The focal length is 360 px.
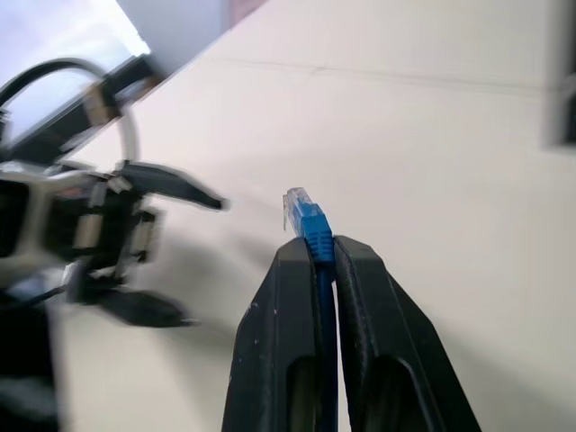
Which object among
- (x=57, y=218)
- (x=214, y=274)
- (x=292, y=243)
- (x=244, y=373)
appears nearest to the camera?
(x=244, y=373)

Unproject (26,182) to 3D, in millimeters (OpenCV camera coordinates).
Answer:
(-137, -18, 187)

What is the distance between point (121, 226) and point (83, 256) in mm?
26

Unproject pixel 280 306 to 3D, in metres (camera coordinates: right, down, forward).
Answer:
(-0.001, 0.017, 0.066)

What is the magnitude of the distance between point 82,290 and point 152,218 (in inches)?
2.26

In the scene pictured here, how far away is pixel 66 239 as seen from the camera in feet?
0.634

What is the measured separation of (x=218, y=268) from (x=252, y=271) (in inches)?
1.21

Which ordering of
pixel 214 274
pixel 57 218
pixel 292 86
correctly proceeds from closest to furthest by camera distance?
pixel 57 218 → pixel 214 274 → pixel 292 86

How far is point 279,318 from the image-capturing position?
6.4 cm

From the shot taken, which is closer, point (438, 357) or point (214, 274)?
point (438, 357)

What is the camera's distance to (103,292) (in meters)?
0.205

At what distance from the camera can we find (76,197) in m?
0.198

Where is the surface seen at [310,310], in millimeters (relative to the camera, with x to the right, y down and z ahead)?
(5, 17, 65)

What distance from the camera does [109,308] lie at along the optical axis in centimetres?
19.9

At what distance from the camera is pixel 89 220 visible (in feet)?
0.653

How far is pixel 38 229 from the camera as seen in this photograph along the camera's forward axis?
0.188m

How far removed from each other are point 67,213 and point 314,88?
0.926ft

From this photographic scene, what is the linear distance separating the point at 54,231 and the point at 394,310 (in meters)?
0.192

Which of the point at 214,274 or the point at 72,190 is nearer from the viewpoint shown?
the point at 72,190

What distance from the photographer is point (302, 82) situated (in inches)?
16.22

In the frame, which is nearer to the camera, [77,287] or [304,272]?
[304,272]

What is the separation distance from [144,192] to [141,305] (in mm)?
66

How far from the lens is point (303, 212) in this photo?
0.100m
